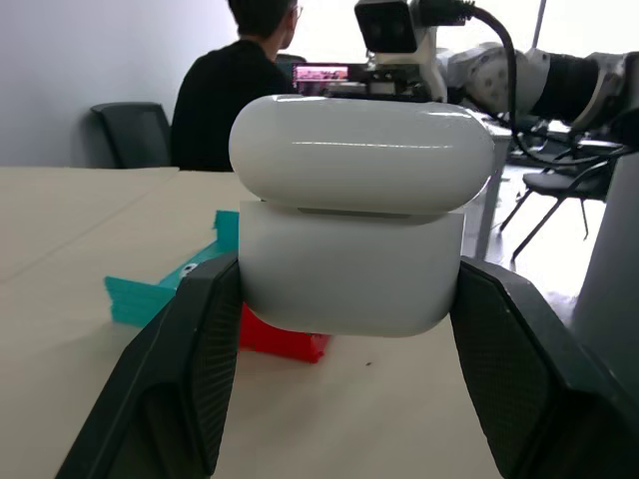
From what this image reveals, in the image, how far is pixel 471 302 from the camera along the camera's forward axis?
84 mm

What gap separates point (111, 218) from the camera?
1.645 feet

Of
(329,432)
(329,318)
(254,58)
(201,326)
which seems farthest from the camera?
(254,58)

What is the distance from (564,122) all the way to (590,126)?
0.069 feet

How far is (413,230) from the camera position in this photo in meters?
0.083

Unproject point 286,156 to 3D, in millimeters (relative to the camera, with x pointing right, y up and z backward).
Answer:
(-6, 17, -77)

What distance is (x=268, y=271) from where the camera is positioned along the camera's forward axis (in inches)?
3.45

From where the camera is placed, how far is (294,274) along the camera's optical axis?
3.40 inches

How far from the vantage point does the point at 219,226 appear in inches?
15.52

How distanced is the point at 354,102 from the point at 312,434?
0.156 m

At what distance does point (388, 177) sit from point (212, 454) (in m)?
0.060

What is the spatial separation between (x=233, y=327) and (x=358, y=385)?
154mm

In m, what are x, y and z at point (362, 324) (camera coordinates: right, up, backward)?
(0.010, -0.019, -0.088)

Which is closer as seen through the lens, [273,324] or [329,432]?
[273,324]

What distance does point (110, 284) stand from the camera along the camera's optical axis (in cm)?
26.9

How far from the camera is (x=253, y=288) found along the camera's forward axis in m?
0.090

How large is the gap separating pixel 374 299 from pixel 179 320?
0.040m

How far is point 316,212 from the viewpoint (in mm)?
85

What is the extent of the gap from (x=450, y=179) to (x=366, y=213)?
18 millimetres

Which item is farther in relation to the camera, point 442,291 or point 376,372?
point 376,372

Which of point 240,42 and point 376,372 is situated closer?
point 376,372

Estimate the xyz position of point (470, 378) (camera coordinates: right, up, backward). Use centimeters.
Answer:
(3.2, -2.9, -8.3)

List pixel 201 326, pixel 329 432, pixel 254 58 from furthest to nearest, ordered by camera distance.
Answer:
pixel 254 58
pixel 329 432
pixel 201 326
